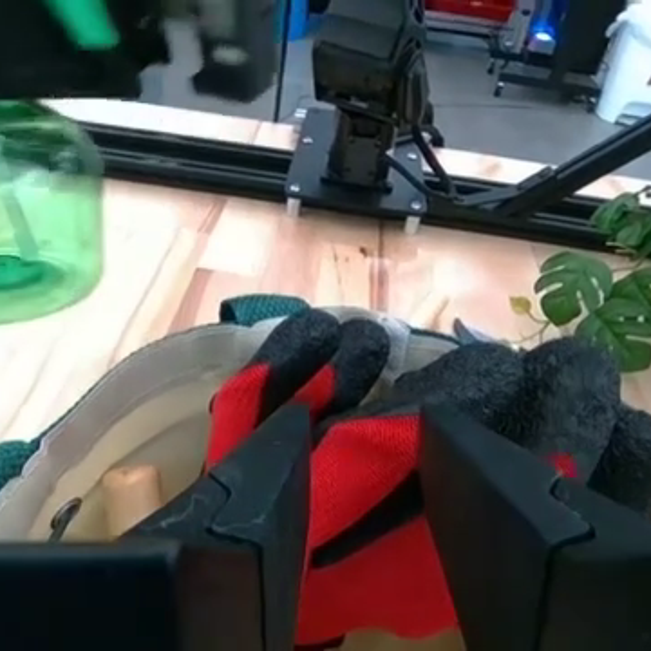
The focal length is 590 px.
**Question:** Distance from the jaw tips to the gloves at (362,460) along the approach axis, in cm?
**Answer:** 0.5 cm.

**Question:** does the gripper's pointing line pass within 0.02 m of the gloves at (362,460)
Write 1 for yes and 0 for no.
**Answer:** 1

